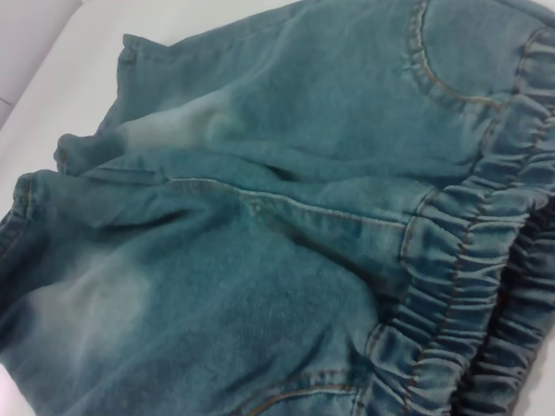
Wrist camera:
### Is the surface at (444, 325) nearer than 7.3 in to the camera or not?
no

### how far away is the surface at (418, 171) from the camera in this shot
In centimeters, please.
28.2 cm

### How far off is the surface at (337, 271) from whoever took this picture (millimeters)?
278 mm

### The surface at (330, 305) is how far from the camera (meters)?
0.273 m

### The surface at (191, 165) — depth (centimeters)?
38.9 cm

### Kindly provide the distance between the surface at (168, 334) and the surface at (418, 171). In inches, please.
7.1 in

